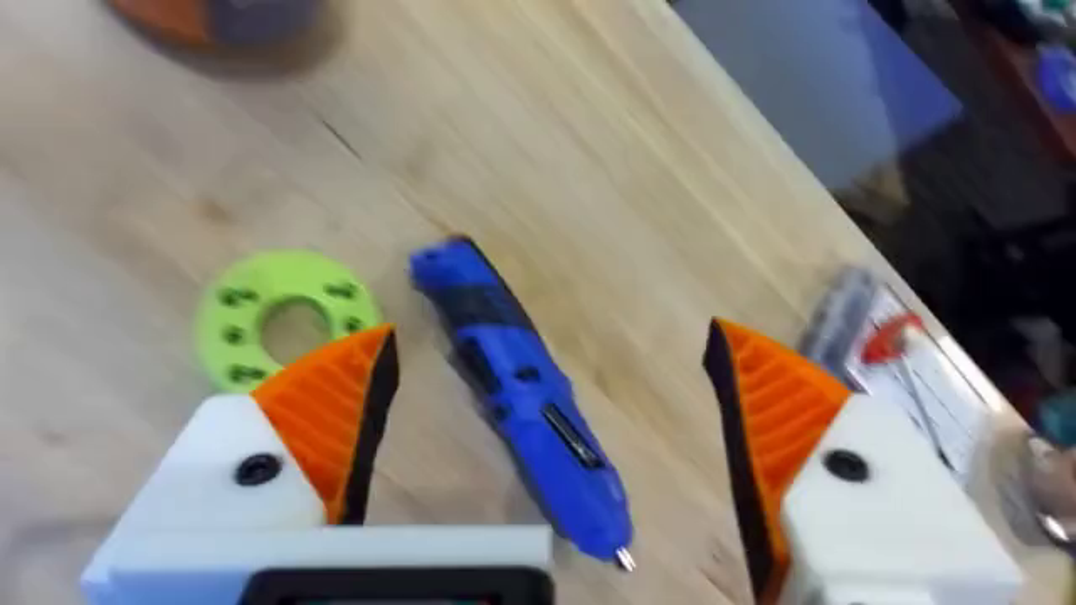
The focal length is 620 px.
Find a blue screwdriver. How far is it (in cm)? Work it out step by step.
Location: (522, 384)
Edge pixels: (443, 242), (617, 562)
Size in pixels = √((617 - 443)² + (562 - 242)²) = 364 px
True size ≈ 20.4 cm
Distance = focal length × true size / size in pixels = 620 × 20.4 / 364 = 34.7 cm
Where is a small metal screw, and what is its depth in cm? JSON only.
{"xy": [259, 469], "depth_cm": 11.9}
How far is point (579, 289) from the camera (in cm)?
42.5
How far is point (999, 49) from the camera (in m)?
1.067
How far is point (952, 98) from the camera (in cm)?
129.6
